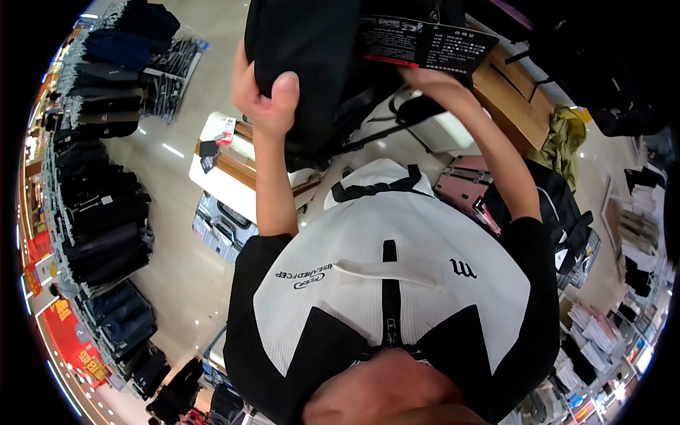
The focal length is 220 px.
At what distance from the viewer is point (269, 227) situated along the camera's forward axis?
13.44 inches

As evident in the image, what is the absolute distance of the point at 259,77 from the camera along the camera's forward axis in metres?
0.132

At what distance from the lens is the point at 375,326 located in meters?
0.169

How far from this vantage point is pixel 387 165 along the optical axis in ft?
2.017

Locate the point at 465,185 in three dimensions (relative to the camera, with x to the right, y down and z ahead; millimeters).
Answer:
(586, -162, 970)

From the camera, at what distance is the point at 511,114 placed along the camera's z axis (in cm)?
75.3

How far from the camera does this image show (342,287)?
21.4cm

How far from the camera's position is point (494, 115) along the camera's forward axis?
0.806 m

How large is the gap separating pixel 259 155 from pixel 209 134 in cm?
68.1

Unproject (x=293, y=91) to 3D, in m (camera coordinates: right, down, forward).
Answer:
(-0.041, -0.095, 0.142)

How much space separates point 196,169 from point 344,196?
0.744 m

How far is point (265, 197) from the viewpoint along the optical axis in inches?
11.83

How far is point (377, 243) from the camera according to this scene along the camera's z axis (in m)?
0.272

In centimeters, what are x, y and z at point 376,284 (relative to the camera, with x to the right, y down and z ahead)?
(2.7, 6.5, 20.7)
